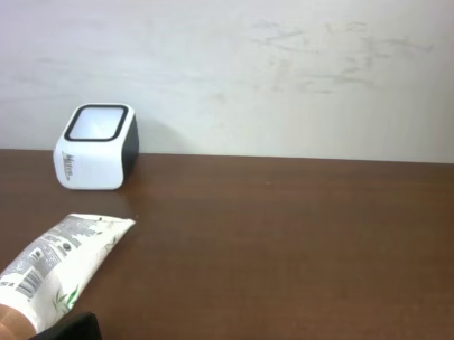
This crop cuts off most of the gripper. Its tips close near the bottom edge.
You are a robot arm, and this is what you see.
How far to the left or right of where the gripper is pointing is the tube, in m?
0.180 m to the left

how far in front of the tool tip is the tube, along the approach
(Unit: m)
around 0.133 m

